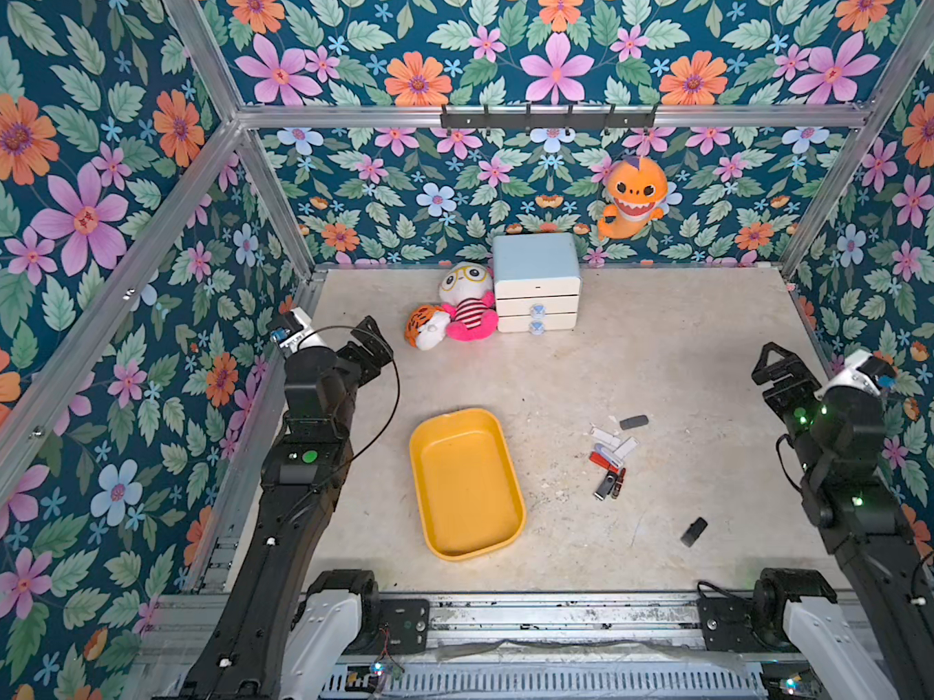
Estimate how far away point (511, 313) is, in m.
1.039
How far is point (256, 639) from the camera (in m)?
0.419
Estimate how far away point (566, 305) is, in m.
1.047
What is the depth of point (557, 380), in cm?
103.8
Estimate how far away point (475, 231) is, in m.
1.192
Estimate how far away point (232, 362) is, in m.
0.994
